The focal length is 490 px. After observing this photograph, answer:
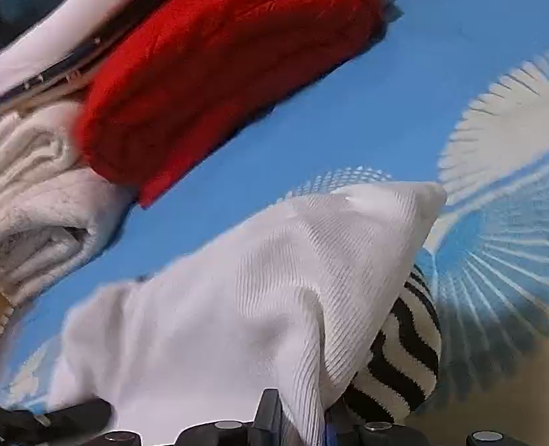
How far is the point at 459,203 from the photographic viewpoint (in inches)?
14.59

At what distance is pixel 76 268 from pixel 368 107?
0.740m

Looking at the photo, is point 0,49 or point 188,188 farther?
point 0,49

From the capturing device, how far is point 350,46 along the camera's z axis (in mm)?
749

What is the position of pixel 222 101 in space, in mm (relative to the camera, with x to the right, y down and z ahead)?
(-89, -206, 826)

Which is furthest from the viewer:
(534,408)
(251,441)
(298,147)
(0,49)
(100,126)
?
(0,49)

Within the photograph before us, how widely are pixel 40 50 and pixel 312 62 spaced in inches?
21.97

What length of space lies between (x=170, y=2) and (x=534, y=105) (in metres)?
0.629

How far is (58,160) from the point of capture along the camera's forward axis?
95.8 centimetres

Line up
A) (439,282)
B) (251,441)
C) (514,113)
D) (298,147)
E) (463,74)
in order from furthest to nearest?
1. (298,147)
2. (463,74)
3. (514,113)
4. (439,282)
5. (251,441)

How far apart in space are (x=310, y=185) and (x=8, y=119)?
747 mm

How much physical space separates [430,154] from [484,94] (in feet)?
0.287

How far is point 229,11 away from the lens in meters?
0.702

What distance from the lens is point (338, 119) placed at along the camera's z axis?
2.057 ft

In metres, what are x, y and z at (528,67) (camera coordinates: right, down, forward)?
(0.242, -0.158, 0.424)

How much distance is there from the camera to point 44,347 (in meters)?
0.868

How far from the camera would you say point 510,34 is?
48.5 cm

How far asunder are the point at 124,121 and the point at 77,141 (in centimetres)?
18.5

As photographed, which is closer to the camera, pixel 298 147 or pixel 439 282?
pixel 439 282

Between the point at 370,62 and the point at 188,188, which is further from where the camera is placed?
the point at 188,188

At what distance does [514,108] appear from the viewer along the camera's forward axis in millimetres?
398

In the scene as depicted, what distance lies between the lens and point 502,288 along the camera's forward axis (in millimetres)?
288

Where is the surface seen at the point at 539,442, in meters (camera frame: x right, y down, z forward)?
(0.130, 0.105, 0.203)
